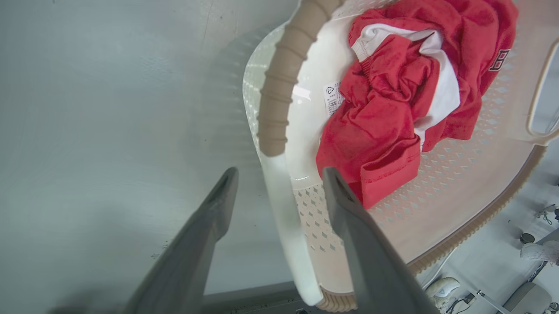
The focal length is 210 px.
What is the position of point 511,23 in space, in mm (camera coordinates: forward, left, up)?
(168, -198, 124)

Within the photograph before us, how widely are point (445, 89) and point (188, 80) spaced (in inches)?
9.18

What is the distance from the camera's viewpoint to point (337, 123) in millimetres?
226

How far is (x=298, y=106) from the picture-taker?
0.23 meters

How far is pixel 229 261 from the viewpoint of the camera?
29.2 centimetres

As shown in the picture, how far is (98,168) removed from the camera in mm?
190

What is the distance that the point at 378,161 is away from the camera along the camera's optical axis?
7.87 inches

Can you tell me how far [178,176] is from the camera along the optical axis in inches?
8.70

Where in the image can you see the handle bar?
(284, 204)

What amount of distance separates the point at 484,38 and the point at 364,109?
4.70 inches

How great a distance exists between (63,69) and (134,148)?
3.08 inches

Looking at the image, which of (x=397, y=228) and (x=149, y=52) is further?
(x=397, y=228)

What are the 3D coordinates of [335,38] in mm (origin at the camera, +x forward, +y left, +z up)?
(208, -54, 128)

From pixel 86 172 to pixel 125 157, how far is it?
0.04 m

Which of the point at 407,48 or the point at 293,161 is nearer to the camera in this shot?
the point at 407,48

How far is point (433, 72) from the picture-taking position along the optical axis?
7.14 inches

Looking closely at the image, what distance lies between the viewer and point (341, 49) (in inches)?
8.43
